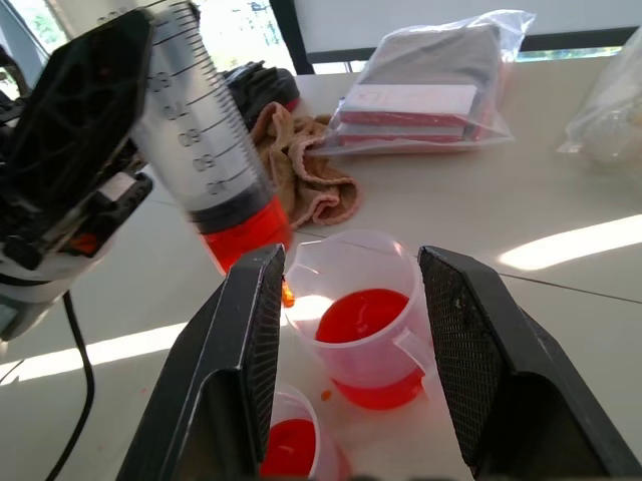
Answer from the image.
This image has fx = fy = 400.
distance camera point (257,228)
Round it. Approximately 6 in.
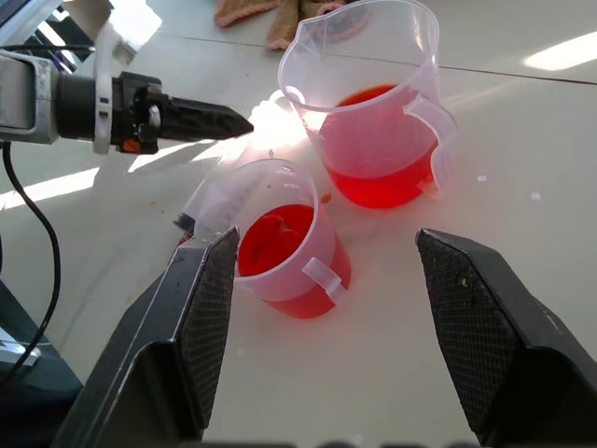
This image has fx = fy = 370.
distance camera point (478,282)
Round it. Approximately 3 in.
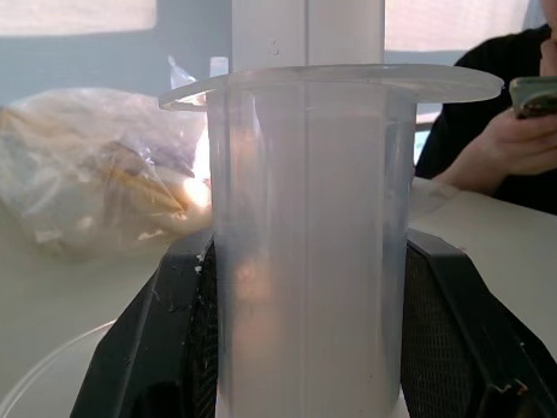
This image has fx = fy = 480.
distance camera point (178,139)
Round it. Approximately 18 in.
